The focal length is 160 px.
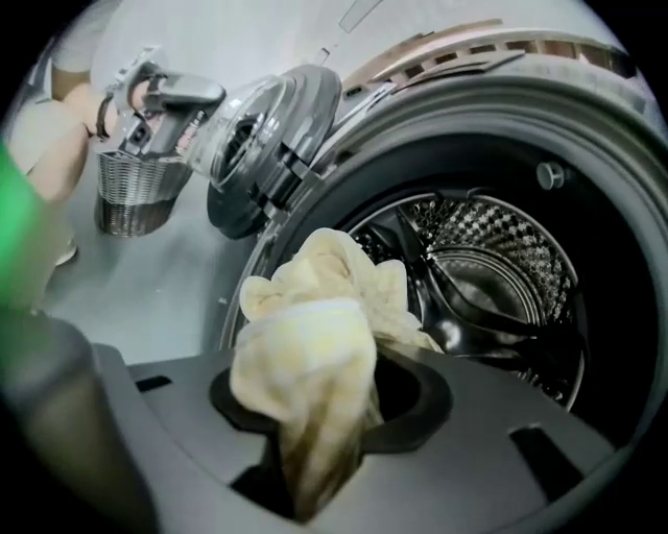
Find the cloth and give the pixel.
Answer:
(312,343)

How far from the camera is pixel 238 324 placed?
23.4cm
